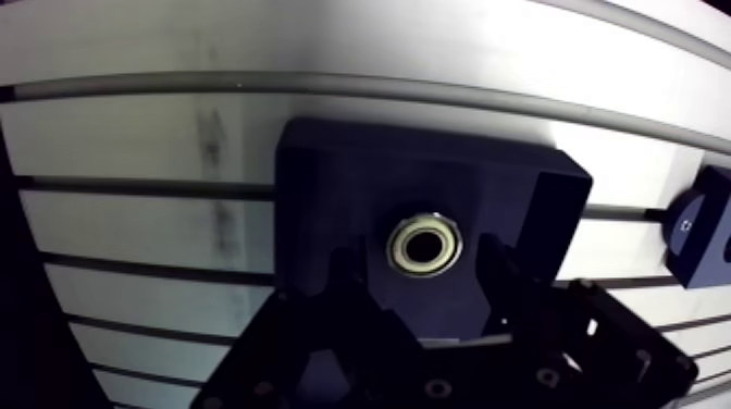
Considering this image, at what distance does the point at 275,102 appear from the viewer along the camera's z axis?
163 mm

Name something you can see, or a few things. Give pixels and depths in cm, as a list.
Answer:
- bearing [426, 245]: 17.9 cm

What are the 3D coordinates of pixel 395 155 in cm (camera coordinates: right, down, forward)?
(1.6, -1.9, 14.7)

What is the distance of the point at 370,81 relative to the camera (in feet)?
0.542

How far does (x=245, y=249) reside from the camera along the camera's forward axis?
19.8 cm

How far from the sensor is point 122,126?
165mm

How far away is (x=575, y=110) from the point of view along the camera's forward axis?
0.173 m

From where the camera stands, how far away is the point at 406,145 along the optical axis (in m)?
0.153

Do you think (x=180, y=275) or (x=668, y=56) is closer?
(x=668, y=56)

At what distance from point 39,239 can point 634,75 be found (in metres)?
0.327

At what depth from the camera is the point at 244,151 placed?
0.568 feet

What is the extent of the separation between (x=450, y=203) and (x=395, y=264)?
36 mm

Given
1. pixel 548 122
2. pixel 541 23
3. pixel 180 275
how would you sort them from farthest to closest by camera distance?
pixel 180 275
pixel 548 122
pixel 541 23

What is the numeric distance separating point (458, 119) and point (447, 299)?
9.3 centimetres

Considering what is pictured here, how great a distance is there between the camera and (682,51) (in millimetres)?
148

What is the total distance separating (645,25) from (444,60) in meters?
0.110

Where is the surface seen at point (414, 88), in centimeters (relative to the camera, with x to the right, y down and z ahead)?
(2.7, -5.0, 16.7)

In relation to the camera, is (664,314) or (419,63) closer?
(419,63)
